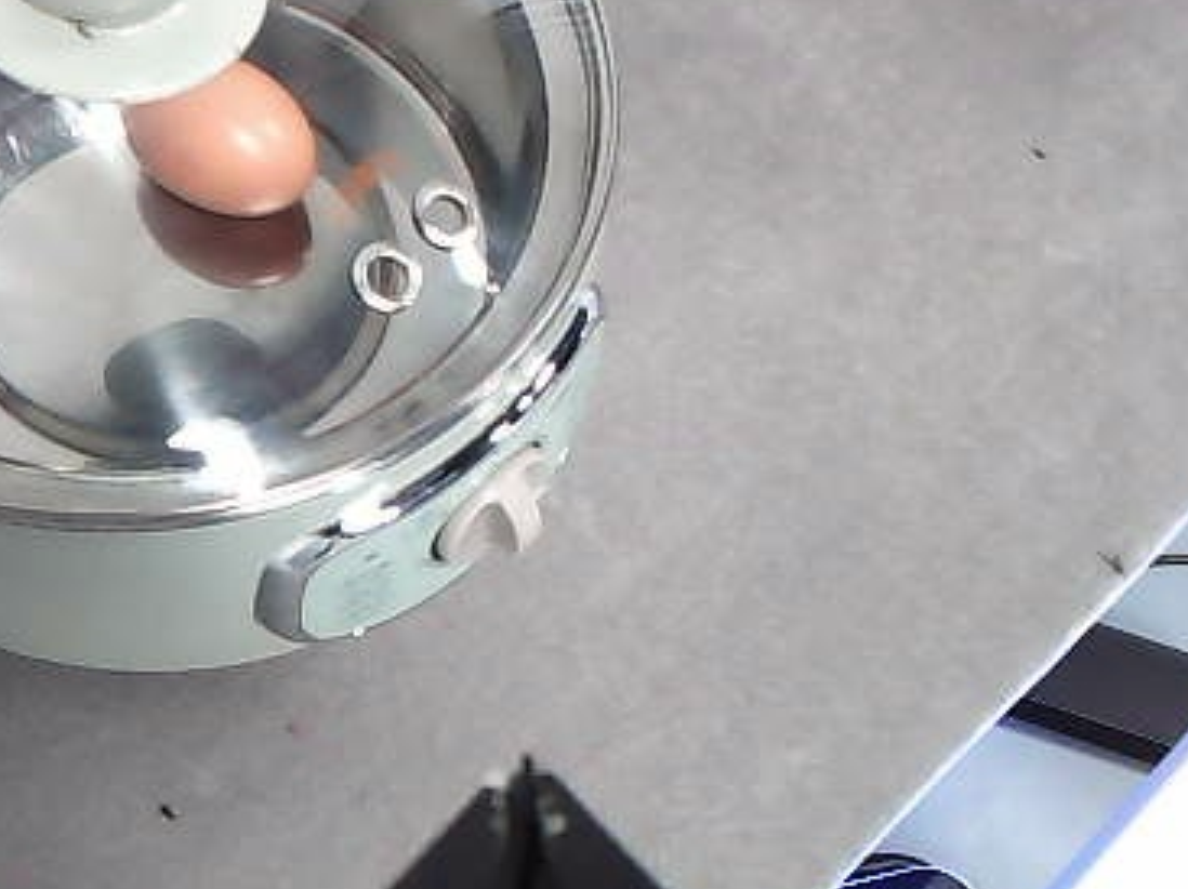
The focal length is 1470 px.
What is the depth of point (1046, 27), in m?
0.58
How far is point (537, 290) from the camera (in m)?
0.36
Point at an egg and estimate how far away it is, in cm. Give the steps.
Pixel: (228, 150)
Endpoints: (153, 181), (302, 118)
Apparent size = √((302 − 153)² + (181 − 118)²) = 162 px
Actual size ≈ 4.8 cm
Depth = focal length × actual size ÷ apparent size = 1470 × 4.8 ÷ 162 = 43.6 cm
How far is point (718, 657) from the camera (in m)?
0.47
